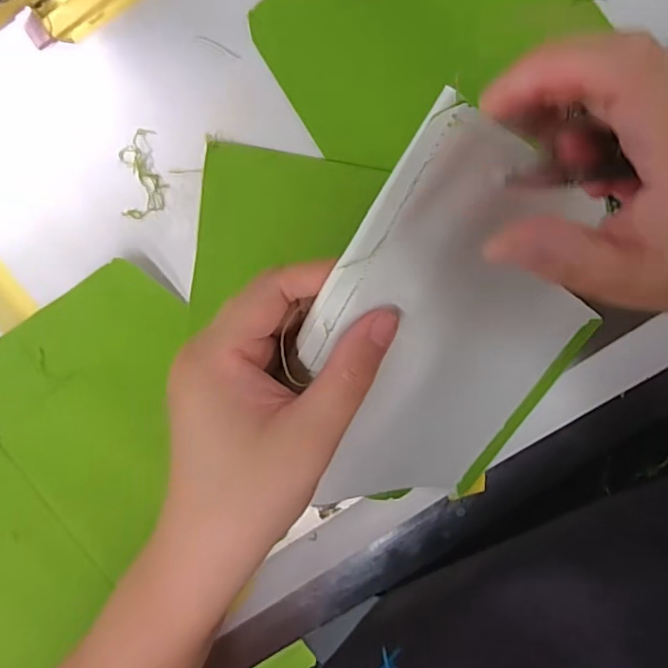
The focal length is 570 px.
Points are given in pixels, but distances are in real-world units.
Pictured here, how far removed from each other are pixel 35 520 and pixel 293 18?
302 mm

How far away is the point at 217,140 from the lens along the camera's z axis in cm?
28.7

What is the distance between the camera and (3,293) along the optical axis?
0.328 metres

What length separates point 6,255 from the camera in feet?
1.062

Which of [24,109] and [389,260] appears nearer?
[389,260]

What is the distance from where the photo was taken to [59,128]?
304mm

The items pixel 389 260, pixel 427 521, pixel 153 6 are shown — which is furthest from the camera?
pixel 427 521

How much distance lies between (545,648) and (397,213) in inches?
7.31

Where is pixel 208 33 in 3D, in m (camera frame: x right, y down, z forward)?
(-0.059, -0.147, 0.280)

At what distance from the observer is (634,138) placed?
0.441 ft

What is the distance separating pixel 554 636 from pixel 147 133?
0.296m

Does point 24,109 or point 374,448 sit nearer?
point 374,448

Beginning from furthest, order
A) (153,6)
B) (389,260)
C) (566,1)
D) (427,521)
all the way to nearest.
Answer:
(427,521)
(153,6)
(566,1)
(389,260)

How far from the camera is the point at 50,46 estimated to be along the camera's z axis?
294 millimetres

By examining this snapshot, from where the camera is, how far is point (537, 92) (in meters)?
0.136

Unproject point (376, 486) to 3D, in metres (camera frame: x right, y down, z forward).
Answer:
(0.023, 0.071, 0.276)

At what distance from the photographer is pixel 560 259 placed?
148 millimetres

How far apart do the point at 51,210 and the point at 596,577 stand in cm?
31.3

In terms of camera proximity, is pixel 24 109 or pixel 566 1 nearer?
pixel 566 1

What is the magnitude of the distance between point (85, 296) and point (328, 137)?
0.150m

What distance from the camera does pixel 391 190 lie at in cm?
19.2

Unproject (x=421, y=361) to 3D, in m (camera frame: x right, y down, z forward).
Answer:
(0.039, 0.011, 0.240)
